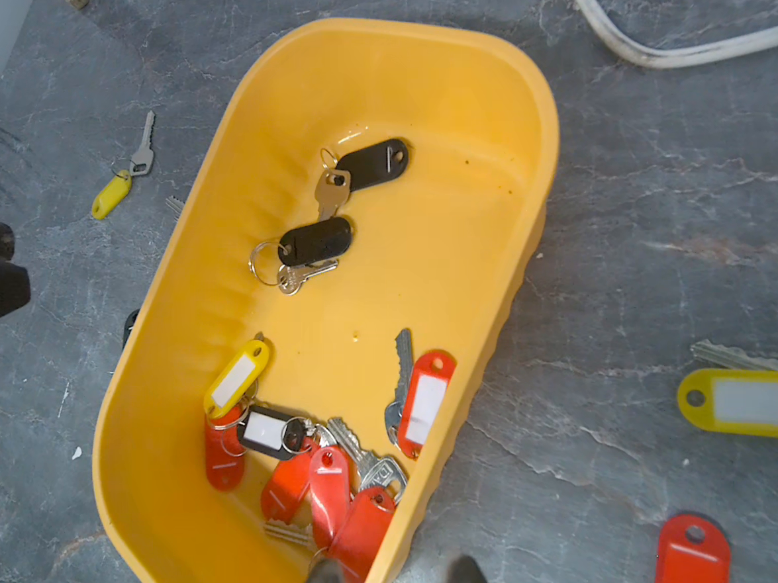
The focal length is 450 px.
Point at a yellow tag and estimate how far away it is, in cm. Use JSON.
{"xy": [113, 194], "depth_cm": 35.8}
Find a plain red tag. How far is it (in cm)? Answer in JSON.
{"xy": [692, 572], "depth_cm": 16.0}
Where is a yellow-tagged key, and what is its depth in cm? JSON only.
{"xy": [727, 401], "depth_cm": 16.5}
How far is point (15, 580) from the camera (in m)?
0.324
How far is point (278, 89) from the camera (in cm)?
22.6
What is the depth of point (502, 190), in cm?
22.0
